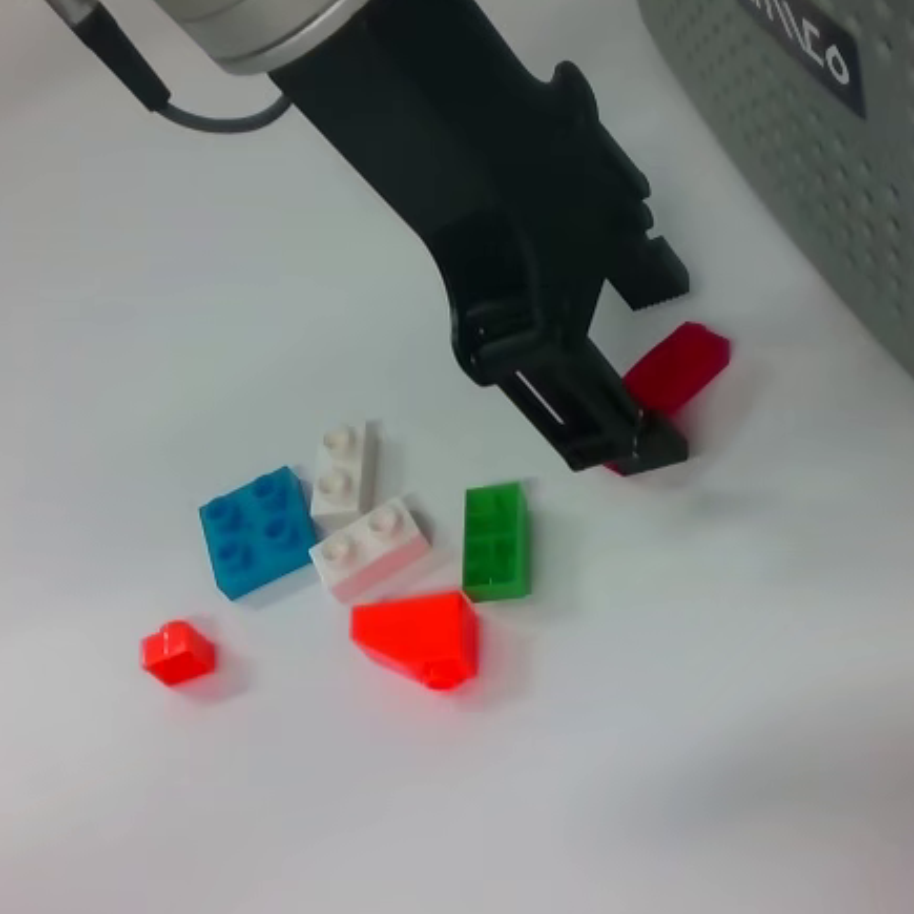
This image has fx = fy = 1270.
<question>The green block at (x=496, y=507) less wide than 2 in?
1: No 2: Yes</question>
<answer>2: Yes</answer>
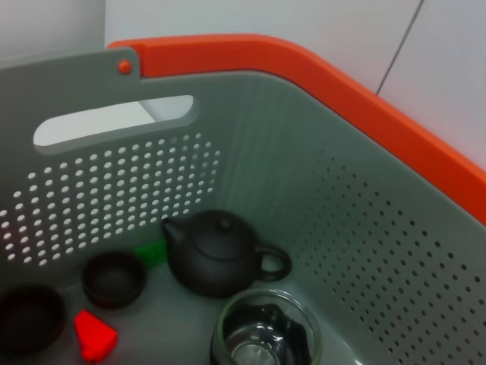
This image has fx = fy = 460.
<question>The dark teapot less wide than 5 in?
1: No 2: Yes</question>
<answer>2: Yes</answer>
